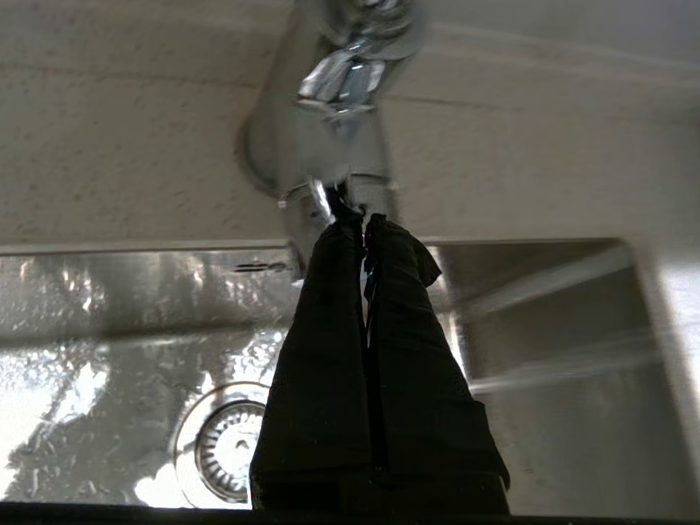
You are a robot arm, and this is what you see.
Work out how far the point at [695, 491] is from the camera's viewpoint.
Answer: 12 in
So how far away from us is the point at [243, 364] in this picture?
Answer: 16 in
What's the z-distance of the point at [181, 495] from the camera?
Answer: 14 in
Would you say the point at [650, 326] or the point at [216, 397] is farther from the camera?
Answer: The point at [216, 397]
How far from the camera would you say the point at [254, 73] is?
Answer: 9 in
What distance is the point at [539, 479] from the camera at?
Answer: 17 in
